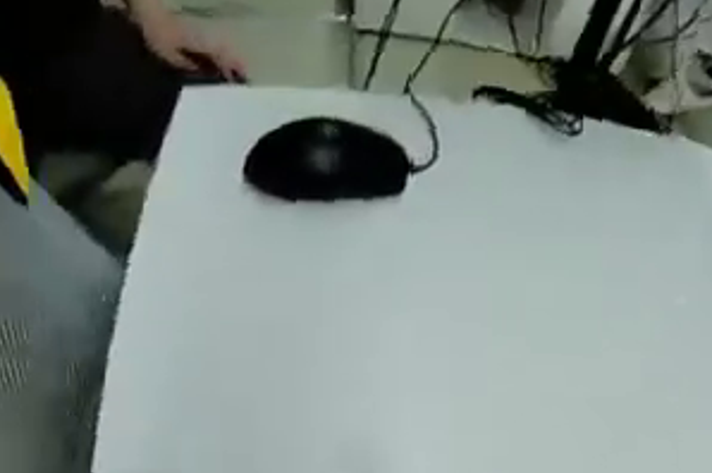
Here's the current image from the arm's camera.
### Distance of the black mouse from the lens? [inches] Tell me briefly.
Depth: 13.0 inches.

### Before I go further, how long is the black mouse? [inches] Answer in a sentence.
I'd put the black mouse at 4.4 inches.

